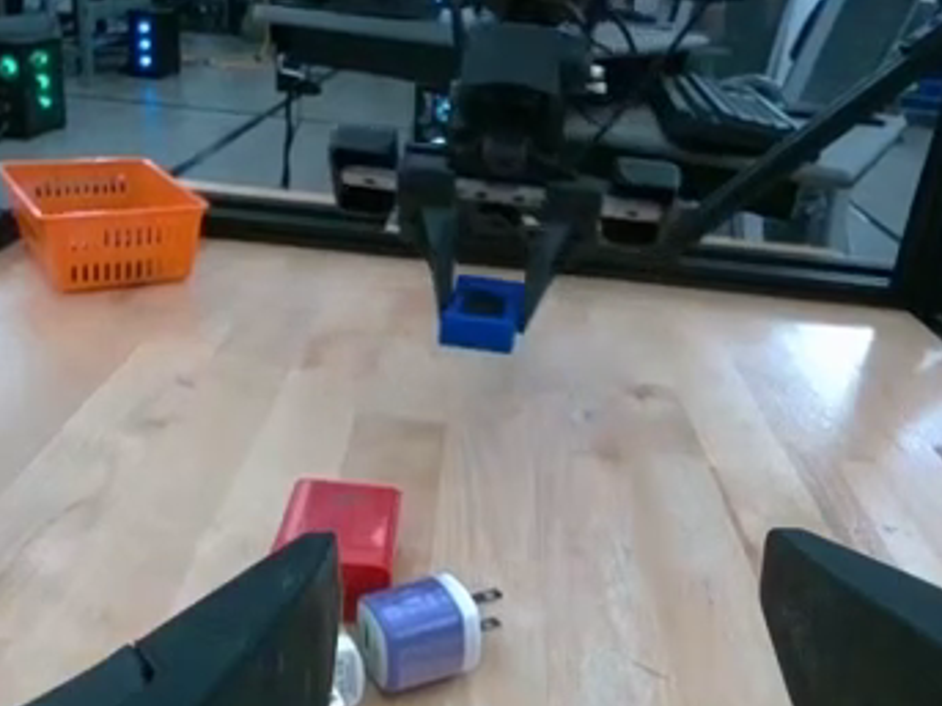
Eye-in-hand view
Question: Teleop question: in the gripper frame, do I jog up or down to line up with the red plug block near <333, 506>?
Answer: To aim directly at the red plug block near <333, 506>, the end effector must shift, in its own frame, down.

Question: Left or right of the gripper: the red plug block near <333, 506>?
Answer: The lateral correction needed for the red plug block near <333, 506> is to the left.

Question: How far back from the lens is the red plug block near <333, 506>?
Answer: The depth of the red plug block near <333, 506> is 35cm.

